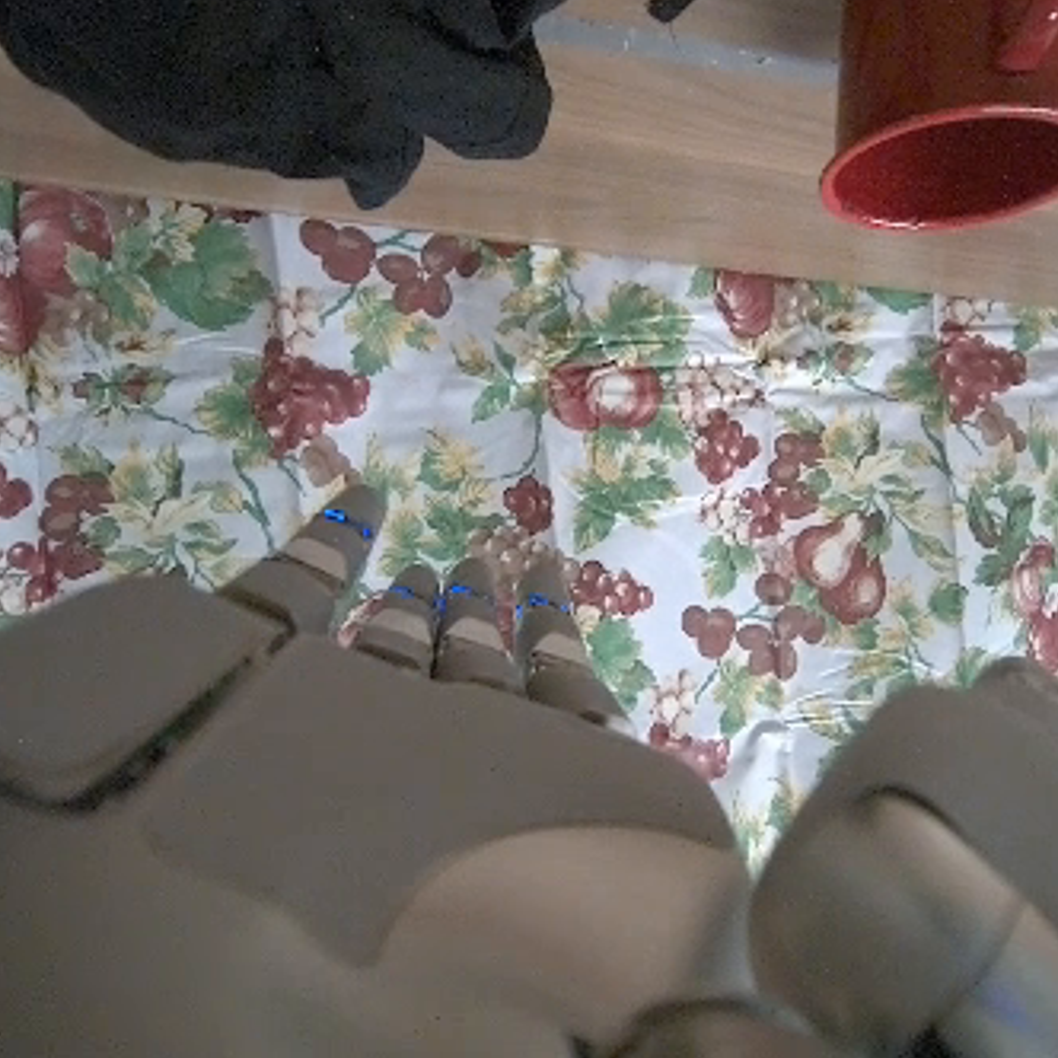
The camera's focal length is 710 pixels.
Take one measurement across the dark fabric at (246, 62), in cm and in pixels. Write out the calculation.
True size: about 16.6 cm
Edge pixels: (14, 62), (540, 62)
Size in pixels = 540 - 14 = 526 px
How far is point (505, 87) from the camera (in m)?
0.26
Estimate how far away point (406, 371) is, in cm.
57.1
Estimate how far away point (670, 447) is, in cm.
58.8
